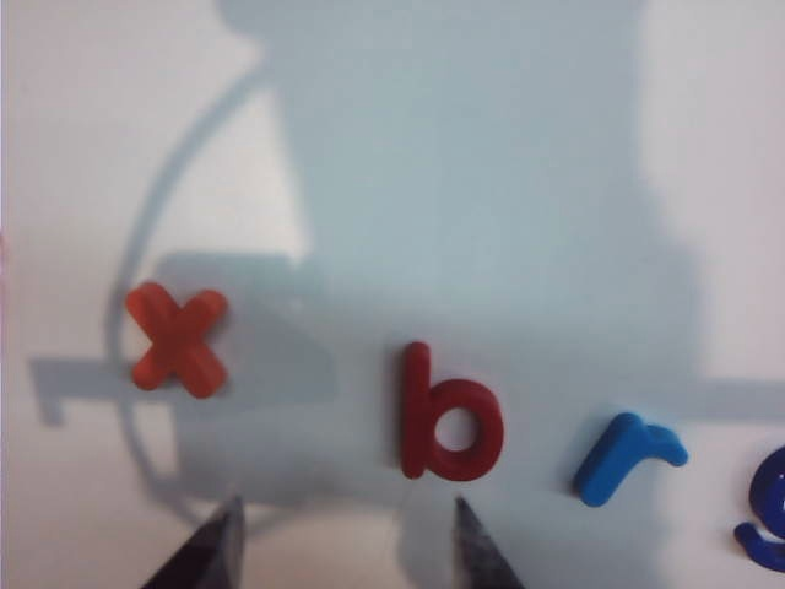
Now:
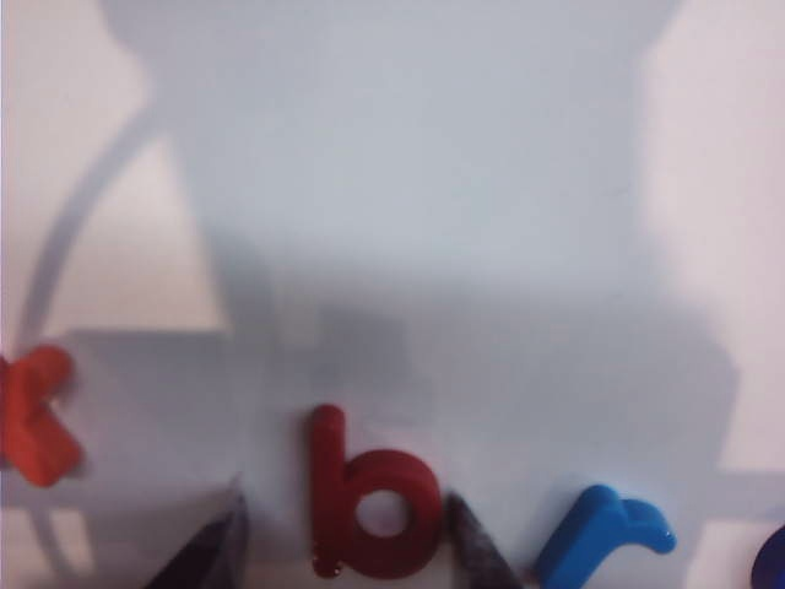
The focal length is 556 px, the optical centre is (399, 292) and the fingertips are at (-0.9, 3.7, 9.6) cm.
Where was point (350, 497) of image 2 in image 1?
[431, 417]
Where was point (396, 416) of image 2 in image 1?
[469, 353]
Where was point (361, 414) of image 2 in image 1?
[443, 348]
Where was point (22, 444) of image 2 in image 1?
[189, 365]
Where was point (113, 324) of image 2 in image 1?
[259, 276]
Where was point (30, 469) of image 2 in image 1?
[191, 385]
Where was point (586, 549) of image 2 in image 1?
[616, 460]
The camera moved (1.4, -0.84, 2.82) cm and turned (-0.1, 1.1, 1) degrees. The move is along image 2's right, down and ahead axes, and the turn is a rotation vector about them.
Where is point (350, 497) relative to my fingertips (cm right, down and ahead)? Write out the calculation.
Match in image 1: (431, 417)
Lens distortion: small
With the camera's turn undone = (431, 417) rotated by (0.1, -1.1, -1) degrees = (422, 415)
Parallax in y = 415 - 497 = -82 px
Pixels from centre = 415 - 292 = 123 px
Depth = (focal length * move down - pixels from centre * move ahead) / parallax = (556 * (-0.84) - 123 * 2.82) / (-82) = (-467.04 - 346.86) / (-82) = -813.9 / (-82) = 9.9 cm
Right of the camera = (x - centre x) * depth / focal length = (350 - 399) * 9.9 / 556 = -0.9 cm
Down from the camera = (y - centre y) * depth / focal length = (497 - 292) * 9.9 / 556 = 3.7 cm
From the fingertips = (right, down, depth) - fingertips = (-0.9, 3.7, 9.9) - (-0.9, 3.7, 9.6) = (0.0, 0.0, 0.3) cm
Between the fingers? yes
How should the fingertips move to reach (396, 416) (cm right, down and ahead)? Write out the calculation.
Match in image 1: (469, 353)
Lens distortion: small
With the camera's turn undone = (469, 353) rotated by (0.1, -1.1, -1) degrees = (459, 351)
Parallax in y = 351 - 416 = -65 px
Pixels from centre = 351 - 292 = 59 px
Depth = (focal length * move down - pixels from centre * move ahead) / parallax = (556 * (-0.84) - 59 * 2.82) / (-65) = (-467.04 - 166.38) / (-65) = -633.42 / (-65) = 9.7 cm
Right of the camera = (x - centre x) * depth / focal length = (396 - 399) * 9.7 / 556 = -0.1 cm
Down from the camera = (y - centre y) * depth / focal length = (416 - 292) * 9.7 / 556 = 2.2 cm
From the fingertips = (right, down, depth) - fingertips = (-0.1, 2.2, 9.7) - (-0.9, 3.7, 9.6) = (0.8, -1.5, 0.1) cm
Between the fingers? maybe
